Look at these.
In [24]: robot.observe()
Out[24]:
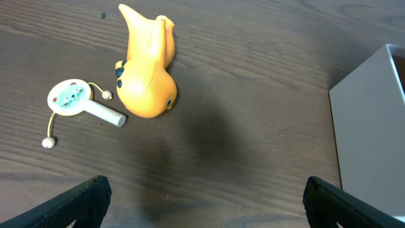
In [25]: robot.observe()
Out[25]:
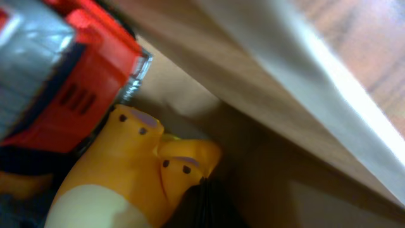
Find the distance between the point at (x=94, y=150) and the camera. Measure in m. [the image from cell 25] 0.081 metres
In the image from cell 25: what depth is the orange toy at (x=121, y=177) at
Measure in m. 0.078 metres
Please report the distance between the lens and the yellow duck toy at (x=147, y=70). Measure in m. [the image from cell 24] 0.220 metres
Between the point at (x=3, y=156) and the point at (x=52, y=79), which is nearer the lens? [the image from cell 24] the point at (x=3, y=156)
